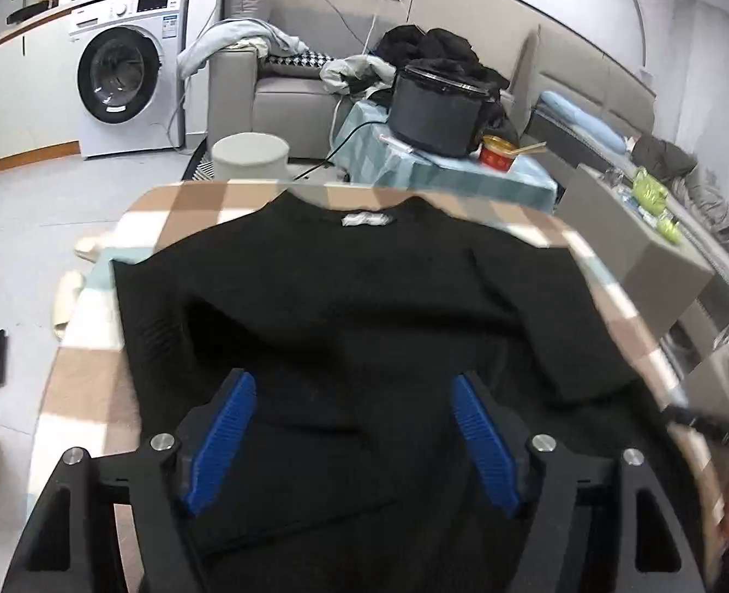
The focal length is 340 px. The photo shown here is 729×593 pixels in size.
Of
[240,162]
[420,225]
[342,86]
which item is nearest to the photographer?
[420,225]

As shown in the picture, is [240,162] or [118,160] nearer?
[240,162]

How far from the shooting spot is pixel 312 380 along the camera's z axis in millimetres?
205

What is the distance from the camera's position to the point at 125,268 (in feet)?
0.793

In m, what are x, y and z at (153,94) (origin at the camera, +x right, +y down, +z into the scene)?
(-0.902, -0.865, 1.039)

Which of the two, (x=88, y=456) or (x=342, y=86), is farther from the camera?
(x=342, y=86)

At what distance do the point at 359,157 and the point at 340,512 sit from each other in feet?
3.181

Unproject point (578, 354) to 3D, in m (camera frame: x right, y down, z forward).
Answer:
(0.195, 0.054, 0.259)

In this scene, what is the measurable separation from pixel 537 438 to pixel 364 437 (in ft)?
0.437

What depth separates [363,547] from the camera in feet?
0.457

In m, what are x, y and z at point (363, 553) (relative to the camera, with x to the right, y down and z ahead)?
(0.001, 0.133, 0.137)

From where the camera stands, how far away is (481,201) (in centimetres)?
46.5

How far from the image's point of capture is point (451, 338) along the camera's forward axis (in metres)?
0.255

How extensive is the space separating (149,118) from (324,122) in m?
0.812

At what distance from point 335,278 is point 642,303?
2.217 feet

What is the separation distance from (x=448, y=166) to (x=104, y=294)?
2.426 feet

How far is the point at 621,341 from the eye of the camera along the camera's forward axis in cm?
30.8

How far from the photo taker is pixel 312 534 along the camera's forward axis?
0.140 meters

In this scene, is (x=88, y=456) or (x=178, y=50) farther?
(x=178, y=50)

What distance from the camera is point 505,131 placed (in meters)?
0.981

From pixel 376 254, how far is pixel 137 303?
212mm

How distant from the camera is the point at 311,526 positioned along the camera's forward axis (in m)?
0.144

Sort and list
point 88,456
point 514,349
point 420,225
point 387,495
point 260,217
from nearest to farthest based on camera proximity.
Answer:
point 88,456, point 387,495, point 514,349, point 260,217, point 420,225
